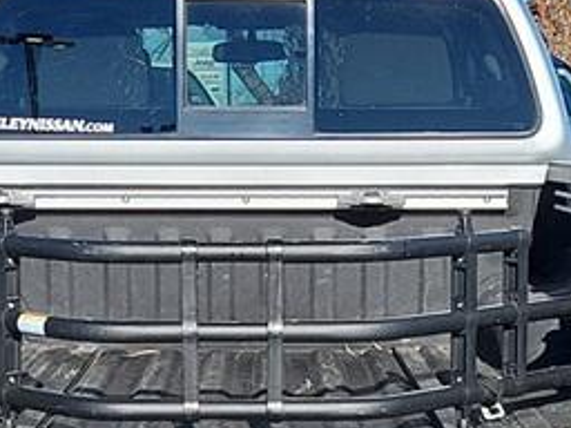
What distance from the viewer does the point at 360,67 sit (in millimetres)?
4577

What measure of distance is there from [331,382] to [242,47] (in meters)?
1.31

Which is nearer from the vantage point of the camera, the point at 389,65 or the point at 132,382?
the point at 132,382

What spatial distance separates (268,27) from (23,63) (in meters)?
0.79

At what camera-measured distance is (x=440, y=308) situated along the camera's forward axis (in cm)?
411

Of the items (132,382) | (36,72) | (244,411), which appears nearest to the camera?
(244,411)

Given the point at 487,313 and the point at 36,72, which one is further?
the point at 36,72

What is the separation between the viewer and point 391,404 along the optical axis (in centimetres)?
317

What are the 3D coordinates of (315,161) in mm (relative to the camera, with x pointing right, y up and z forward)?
(86, 150, 4059)

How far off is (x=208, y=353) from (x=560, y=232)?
1069mm

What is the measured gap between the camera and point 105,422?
11.1 ft

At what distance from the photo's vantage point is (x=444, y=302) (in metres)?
4.07

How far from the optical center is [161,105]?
14.5 feet

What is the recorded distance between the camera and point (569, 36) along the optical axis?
2912 centimetres

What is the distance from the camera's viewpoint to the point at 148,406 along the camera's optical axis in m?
3.14

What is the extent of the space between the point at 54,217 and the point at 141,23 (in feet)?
2.72

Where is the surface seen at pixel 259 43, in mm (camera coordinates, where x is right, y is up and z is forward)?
(-83, 546, 4564)

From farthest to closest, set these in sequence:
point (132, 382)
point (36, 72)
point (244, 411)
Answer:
point (36, 72) > point (132, 382) > point (244, 411)

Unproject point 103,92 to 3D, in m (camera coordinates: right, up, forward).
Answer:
(-0.57, 0.38, 4.45)

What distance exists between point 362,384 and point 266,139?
84 cm

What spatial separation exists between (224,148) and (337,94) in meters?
0.60

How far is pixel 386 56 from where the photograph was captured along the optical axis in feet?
15.0
